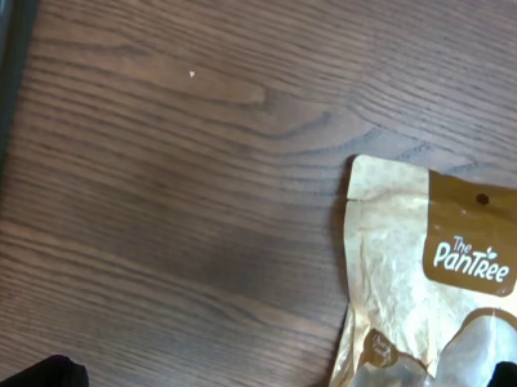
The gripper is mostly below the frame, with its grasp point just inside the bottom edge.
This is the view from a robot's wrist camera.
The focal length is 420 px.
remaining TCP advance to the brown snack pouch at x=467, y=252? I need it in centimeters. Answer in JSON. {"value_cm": 13.0}
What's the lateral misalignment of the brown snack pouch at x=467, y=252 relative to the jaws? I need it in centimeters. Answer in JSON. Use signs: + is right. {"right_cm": 10.2}
